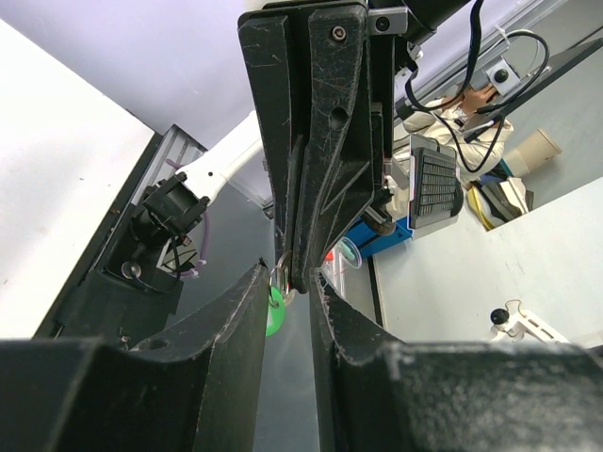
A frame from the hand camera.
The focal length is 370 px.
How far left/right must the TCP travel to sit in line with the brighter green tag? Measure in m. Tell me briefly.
0.005 m left or so.
